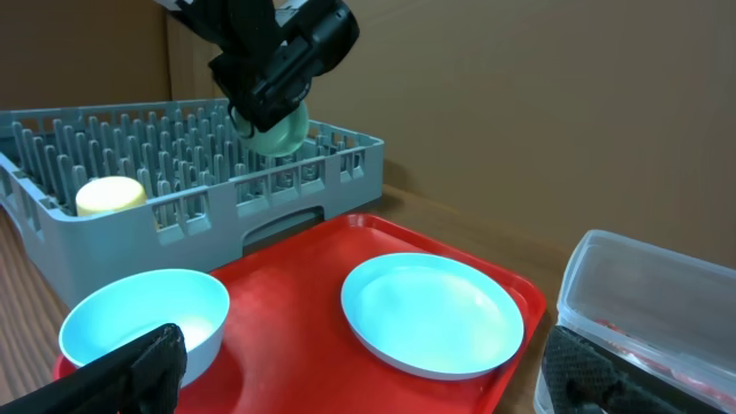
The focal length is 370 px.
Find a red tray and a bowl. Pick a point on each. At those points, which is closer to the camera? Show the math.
Red tray: at (294, 366), depth ≈ 31.8 cm
Bowl: at (432, 316), depth ≈ 38.8 cm
Depths: 31.8 < 38.8
Closer to the camera: red tray
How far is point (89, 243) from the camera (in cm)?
32.4
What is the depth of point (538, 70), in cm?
53.5
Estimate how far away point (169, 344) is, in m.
0.09
